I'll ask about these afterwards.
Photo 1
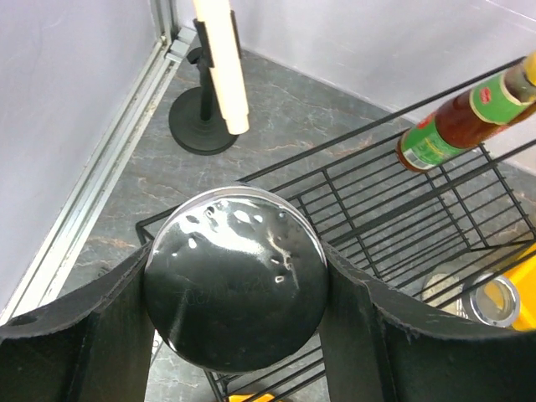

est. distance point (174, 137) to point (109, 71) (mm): 132
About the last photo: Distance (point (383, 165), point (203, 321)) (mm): 548
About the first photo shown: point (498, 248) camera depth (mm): 597
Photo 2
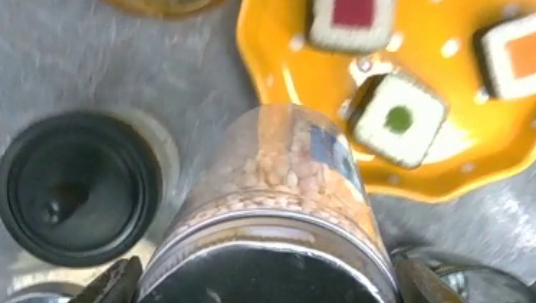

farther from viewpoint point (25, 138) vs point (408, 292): point (25, 138)
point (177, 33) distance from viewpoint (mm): 343
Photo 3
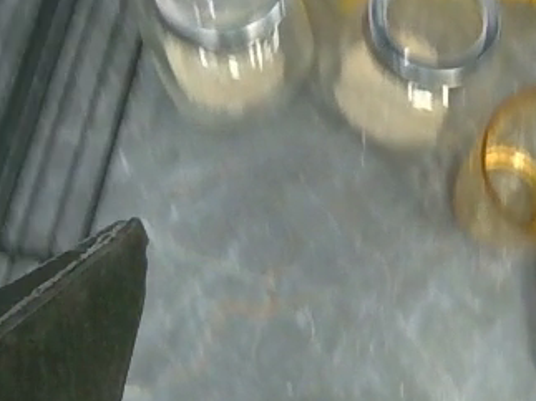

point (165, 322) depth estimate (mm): 409
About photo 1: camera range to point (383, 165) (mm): 607
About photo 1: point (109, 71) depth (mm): 510
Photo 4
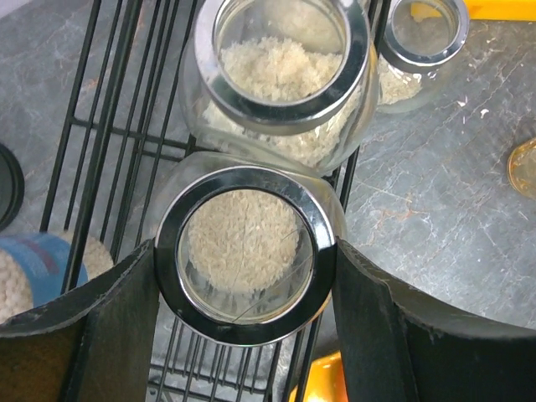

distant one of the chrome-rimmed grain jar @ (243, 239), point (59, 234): point (59, 234)
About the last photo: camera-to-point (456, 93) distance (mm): 387
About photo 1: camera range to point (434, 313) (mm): 80
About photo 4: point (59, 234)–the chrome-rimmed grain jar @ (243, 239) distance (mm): 134
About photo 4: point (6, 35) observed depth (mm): 385
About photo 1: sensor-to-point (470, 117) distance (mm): 339
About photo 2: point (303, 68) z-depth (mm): 339
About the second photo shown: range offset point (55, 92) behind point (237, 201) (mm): 213
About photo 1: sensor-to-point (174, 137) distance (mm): 553
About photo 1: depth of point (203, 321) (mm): 109
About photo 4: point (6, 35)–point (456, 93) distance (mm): 494
